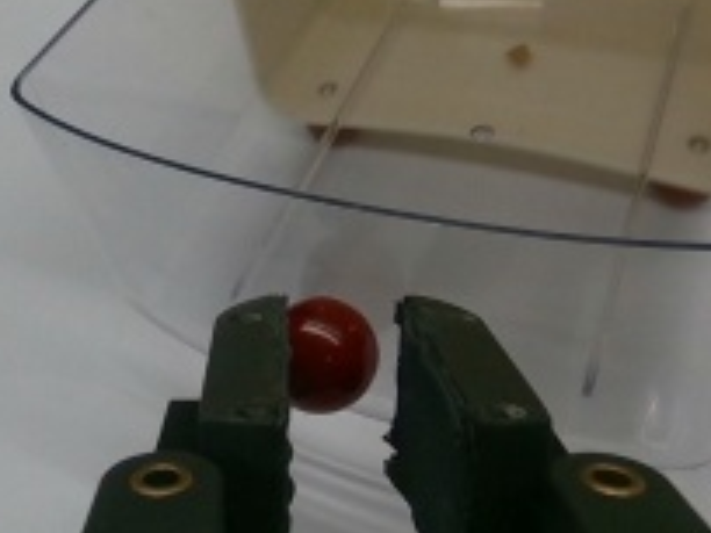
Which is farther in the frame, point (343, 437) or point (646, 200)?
point (646, 200)

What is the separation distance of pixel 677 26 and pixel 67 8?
21.8cm

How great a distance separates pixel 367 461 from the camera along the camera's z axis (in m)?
0.162

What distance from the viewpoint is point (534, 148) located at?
8.42 inches

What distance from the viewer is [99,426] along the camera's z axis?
6.84 inches

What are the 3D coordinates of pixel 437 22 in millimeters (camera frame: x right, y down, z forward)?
(26, -78, 253)

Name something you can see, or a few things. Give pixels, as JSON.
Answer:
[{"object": "drawer", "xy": [451, 217]}, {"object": "red knob", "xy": [336, 353]}]

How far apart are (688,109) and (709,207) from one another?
33 millimetres

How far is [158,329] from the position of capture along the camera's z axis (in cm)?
19.0

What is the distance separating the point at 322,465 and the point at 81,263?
9.4 cm

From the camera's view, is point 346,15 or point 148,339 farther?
point 346,15

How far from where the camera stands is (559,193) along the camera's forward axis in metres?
0.204

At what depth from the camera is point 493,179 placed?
21.0cm

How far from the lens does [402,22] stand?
10.05 inches

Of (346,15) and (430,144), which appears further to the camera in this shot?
(346,15)

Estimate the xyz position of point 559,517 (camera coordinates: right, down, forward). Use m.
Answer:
(0.018, 0.023, 0.069)

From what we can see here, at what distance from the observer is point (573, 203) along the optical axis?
0.662 ft

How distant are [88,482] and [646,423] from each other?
12.1 cm
